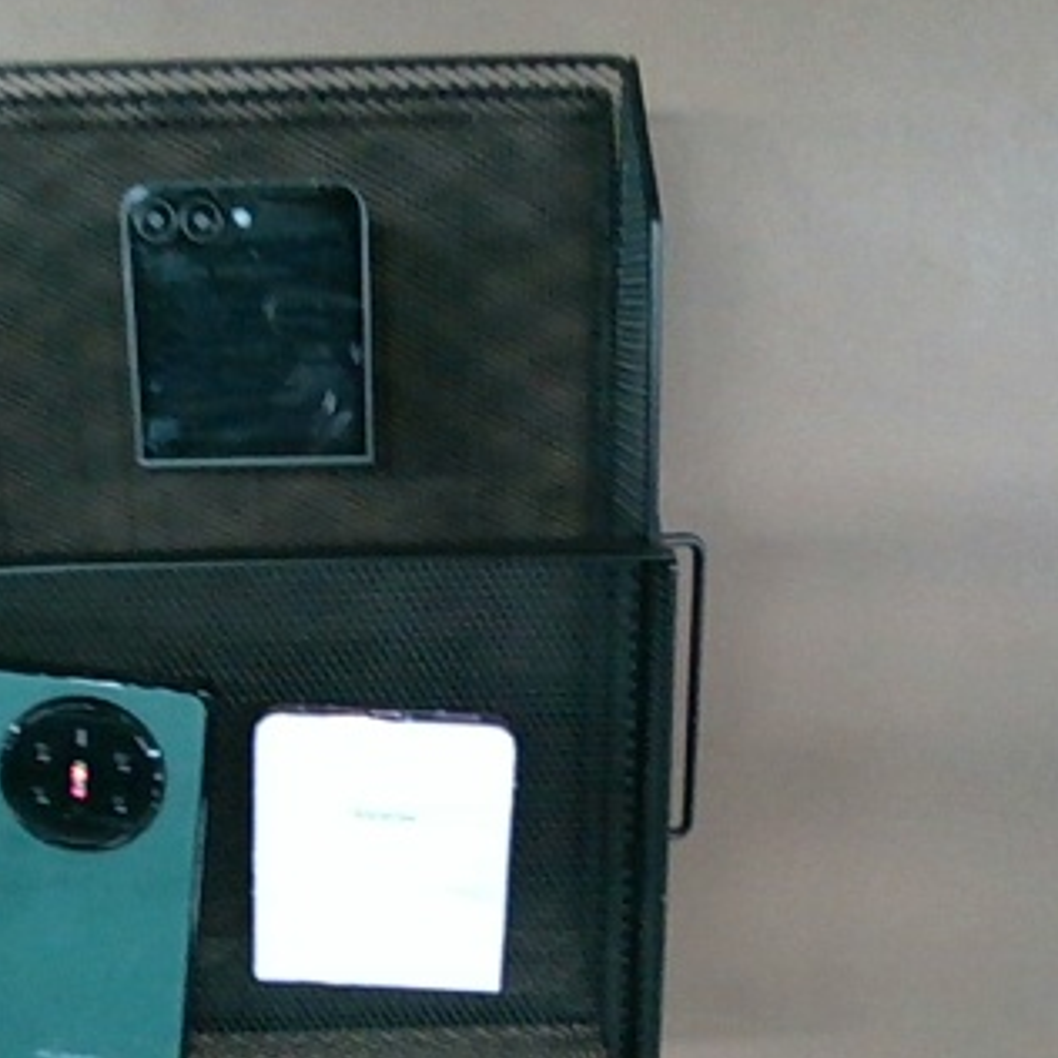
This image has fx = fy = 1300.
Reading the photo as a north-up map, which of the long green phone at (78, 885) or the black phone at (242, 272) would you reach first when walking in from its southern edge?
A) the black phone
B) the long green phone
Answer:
B) the long green phone
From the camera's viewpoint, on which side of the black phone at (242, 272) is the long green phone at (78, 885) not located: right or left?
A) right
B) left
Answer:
A) right
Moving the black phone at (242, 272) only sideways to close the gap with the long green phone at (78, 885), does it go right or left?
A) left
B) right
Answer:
A) left
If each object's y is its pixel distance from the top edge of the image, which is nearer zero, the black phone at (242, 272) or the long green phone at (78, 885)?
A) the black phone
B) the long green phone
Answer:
A) the black phone
